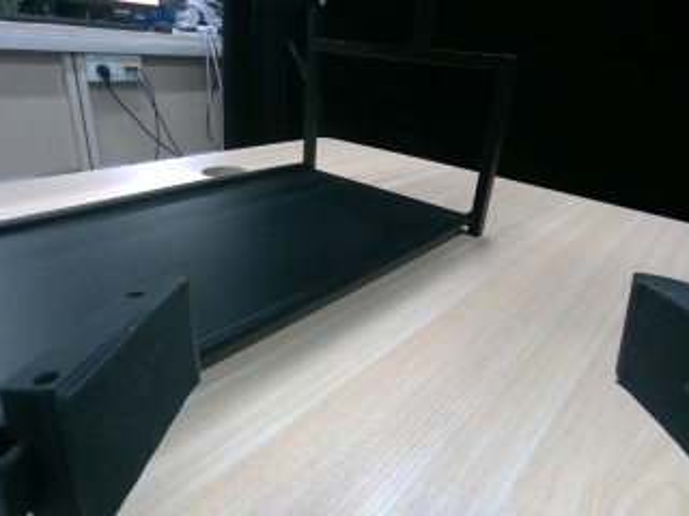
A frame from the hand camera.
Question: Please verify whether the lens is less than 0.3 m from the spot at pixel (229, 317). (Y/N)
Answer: Y

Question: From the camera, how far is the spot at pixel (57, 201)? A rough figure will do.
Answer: around 0.41 m

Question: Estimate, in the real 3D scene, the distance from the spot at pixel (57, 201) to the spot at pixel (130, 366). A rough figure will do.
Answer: around 0.41 m

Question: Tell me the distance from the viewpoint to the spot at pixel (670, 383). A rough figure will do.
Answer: around 0.08 m

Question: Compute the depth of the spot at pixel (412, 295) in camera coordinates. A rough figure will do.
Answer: around 0.30 m

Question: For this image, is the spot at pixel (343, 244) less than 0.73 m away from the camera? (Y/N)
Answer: Y

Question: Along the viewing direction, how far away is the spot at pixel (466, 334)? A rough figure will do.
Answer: around 0.26 m

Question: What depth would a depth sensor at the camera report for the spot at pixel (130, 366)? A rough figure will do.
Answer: around 0.07 m

